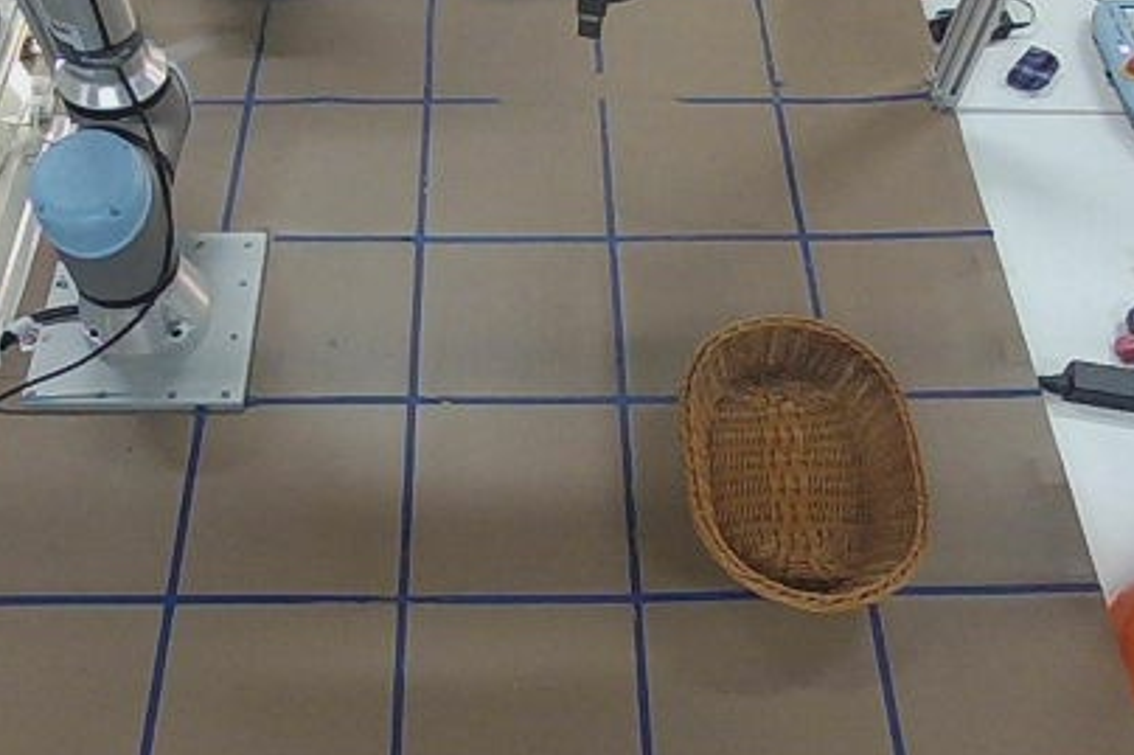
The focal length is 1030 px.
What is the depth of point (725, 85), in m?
1.441
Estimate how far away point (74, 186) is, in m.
1.026
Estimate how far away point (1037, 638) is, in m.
1.036
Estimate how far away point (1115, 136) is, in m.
1.489
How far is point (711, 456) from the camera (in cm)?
112.3
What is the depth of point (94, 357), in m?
1.178
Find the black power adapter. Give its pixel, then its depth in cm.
(1084, 377), 125.8 cm
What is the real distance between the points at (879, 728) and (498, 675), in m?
0.374
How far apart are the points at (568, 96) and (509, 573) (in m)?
0.718
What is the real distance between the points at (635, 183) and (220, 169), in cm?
54.8
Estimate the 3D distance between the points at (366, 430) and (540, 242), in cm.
34.1
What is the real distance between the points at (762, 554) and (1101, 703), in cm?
35.0
